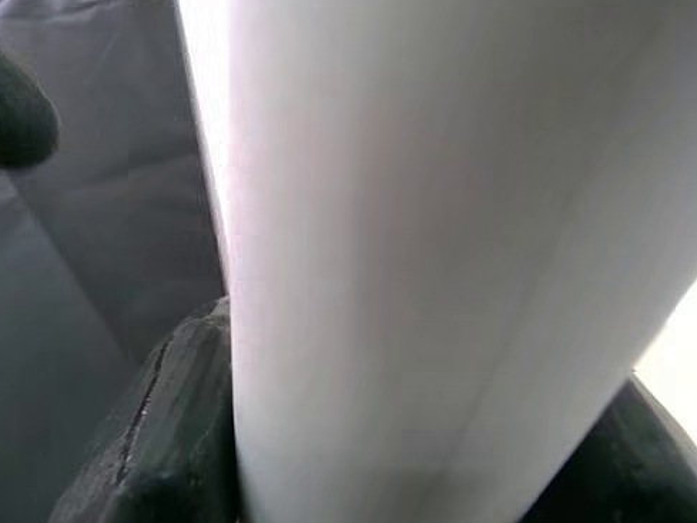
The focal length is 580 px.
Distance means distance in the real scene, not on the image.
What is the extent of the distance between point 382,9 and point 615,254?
0.027 metres

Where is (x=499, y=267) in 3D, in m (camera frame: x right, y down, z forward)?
(0.012, 0.000, 0.048)

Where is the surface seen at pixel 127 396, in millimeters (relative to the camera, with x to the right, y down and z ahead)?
(-25, 15, 64)

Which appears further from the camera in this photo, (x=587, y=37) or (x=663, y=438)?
(x=663, y=438)

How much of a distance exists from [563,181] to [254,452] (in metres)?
0.040

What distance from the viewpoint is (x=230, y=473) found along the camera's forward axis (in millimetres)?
65

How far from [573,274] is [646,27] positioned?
0.064 feet

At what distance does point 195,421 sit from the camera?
0.199 feet

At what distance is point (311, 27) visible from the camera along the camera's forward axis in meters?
0.042

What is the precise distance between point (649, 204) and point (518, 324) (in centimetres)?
1.4

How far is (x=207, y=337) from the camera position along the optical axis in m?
0.071

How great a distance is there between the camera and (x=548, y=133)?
42mm

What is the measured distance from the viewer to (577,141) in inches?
1.67

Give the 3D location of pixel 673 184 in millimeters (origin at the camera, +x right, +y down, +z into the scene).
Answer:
(25, -6, 46)

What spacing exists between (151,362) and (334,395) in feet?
0.094

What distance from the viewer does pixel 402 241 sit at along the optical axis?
4.7 cm

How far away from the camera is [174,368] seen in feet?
0.218

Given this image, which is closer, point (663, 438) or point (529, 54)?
point (529, 54)

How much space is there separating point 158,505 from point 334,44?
4.5 cm

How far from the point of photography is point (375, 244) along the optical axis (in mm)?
48
